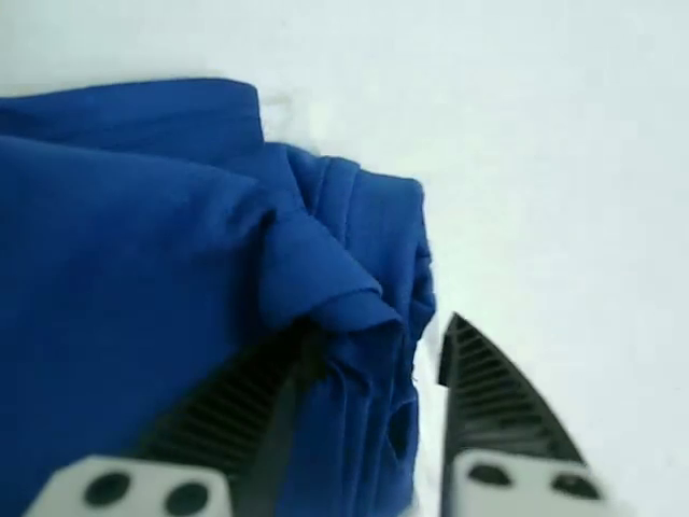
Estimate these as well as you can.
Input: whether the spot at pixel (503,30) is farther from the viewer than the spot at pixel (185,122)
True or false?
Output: True
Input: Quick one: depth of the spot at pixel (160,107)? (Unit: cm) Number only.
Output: 13.0
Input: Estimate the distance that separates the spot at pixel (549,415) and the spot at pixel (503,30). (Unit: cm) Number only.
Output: 12.9
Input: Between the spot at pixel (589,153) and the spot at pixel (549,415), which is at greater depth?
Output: spot at pixel (589,153)
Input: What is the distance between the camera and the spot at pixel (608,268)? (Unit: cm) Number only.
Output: 17.7
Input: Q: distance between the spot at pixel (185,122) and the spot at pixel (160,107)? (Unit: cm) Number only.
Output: 0.7
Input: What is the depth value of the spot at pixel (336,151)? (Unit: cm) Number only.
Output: 15.5
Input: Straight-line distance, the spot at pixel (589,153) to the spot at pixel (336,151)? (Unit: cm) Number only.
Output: 9.1
